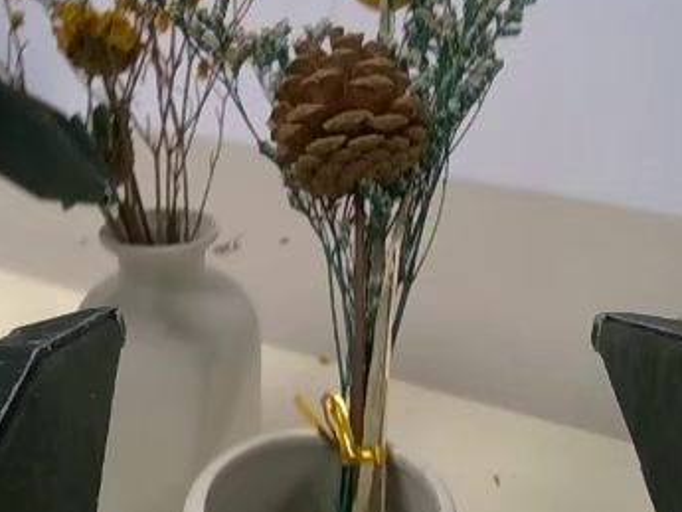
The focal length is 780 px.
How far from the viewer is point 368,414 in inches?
7.17

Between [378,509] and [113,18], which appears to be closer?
[378,509]

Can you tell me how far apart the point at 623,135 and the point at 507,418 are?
0.40 m

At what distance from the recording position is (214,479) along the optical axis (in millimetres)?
174

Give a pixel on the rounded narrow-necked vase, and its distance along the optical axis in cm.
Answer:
[167, 356], 28.3 cm

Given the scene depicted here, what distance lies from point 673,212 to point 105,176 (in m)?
0.66

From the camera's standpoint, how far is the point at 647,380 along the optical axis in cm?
9.5

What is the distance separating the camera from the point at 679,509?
3.45 inches

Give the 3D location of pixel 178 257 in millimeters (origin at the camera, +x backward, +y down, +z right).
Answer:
(-286, 1, -60)

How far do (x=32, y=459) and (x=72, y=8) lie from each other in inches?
9.07

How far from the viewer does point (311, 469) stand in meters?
0.19

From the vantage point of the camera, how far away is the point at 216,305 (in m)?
0.30

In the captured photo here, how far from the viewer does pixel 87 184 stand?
204 millimetres

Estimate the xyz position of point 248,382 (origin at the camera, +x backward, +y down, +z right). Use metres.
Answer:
(-0.314, 0.051, -0.038)

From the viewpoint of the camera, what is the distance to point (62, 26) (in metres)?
0.27

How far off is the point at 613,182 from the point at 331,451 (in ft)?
2.09
